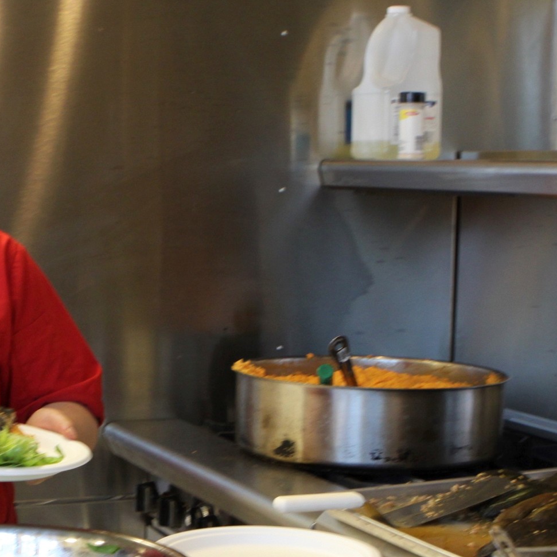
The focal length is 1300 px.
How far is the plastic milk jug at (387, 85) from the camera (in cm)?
280.5
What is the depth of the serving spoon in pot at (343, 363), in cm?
239.3
